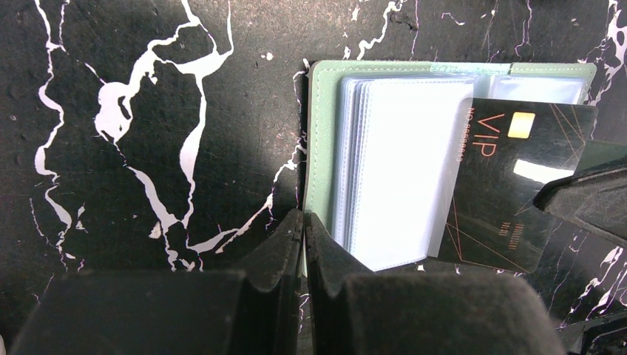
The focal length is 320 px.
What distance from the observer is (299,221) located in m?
0.133

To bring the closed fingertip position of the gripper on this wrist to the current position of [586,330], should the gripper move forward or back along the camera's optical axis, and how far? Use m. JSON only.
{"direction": "forward", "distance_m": 0.174}

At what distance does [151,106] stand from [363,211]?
3.74 inches

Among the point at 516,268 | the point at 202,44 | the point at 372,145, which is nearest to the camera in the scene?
the point at 202,44

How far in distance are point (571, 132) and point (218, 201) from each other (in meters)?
0.152

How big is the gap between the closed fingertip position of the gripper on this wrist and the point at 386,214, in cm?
3.9

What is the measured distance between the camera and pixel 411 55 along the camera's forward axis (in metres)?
0.138

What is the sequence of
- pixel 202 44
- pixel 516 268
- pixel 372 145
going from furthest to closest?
pixel 516 268
pixel 372 145
pixel 202 44

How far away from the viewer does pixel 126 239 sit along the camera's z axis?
0.127 meters

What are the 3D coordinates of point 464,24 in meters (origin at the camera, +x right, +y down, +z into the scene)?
(0.070, -0.070, 0.141)

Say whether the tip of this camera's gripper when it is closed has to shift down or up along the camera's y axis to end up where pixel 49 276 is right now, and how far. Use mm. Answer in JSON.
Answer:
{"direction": "down", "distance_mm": 20}

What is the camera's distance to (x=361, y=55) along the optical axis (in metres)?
0.131

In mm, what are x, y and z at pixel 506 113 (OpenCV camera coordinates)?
(86, -29, 137)

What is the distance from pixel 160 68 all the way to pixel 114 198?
0.170ft

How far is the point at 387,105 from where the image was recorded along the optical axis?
127mm

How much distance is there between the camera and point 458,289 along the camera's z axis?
1.28 inches

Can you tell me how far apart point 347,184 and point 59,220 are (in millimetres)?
112

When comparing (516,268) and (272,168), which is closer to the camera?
(272,168)

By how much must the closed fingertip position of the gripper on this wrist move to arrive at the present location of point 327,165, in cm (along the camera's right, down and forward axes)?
(1.1, -2.5, -0.7)

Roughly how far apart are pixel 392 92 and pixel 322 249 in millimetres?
69

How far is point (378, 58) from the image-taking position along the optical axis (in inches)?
5.27

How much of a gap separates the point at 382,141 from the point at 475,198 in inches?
2.32

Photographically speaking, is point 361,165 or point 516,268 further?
point 516,268

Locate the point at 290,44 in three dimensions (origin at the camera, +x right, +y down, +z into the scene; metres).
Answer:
(-0.006, -0.051, 0.120)

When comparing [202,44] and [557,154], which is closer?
[202,44]

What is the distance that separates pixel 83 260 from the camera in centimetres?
12.5

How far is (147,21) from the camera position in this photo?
102mm
